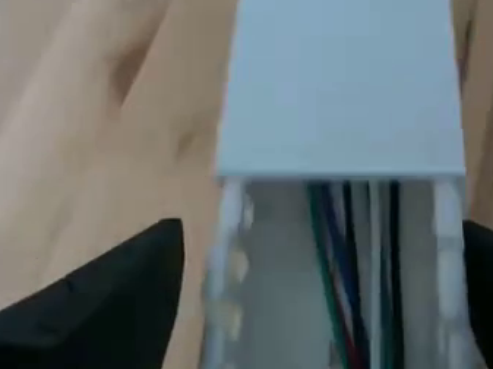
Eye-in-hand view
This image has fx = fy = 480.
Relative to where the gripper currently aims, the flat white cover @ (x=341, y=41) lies 0.4 cm right and 4.4 cm up.
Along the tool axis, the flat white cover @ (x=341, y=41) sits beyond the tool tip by 1.7 cm.
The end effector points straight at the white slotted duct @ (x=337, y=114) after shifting 0.2 cm right and 3.0 cm up.
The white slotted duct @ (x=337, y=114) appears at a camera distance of 10.3 cm.
